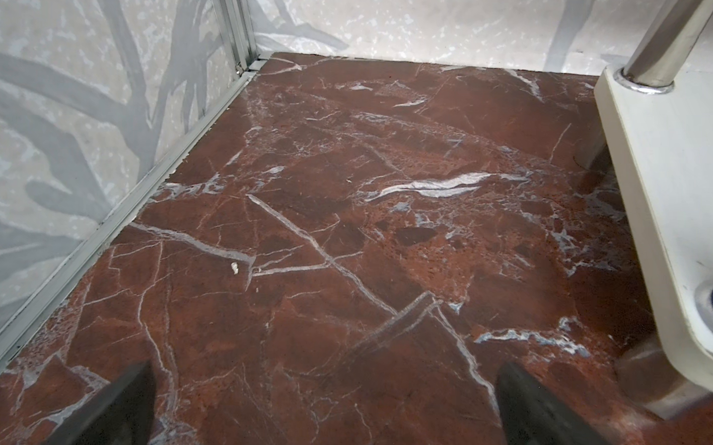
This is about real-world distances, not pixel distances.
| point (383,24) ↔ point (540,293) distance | 33.3cm |
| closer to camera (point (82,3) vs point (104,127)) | Point (82,3) |
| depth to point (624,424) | 17.2cm |
